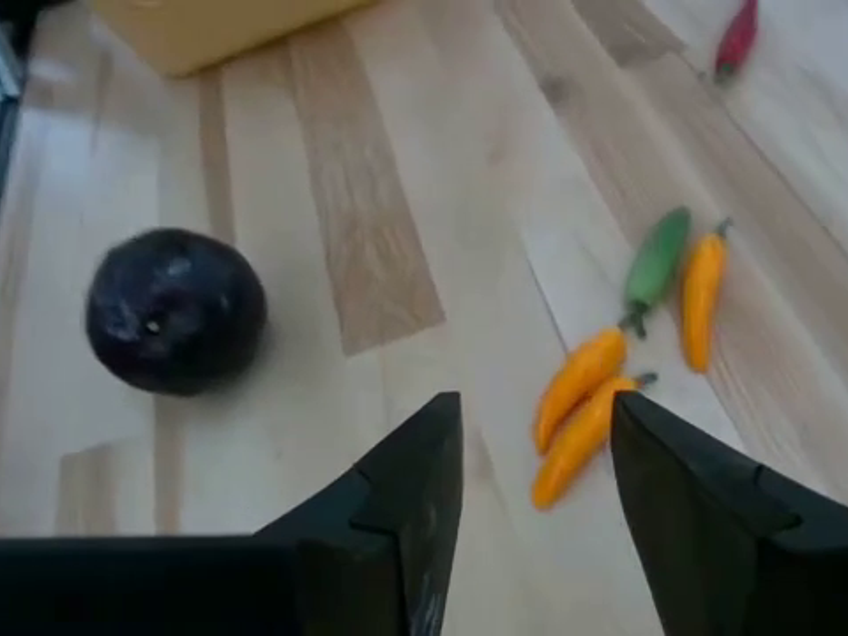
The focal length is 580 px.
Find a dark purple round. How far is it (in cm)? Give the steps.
Pixel: (175, 297)
Edges: (148, 391), (200, 235)
Size in the image = √((200 − 148)² + (391 − 235)²) = 164 px
Physical size ≈ 6.4 cm
Depth = focal length × physical size / size in the image = 580 × 6.4 / 164 = 22.6 cm
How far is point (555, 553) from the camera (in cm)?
19.4
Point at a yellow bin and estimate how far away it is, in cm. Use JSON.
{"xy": [182, 34], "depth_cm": 34.3}
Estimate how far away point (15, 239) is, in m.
0.322
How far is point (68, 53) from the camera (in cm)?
41.4
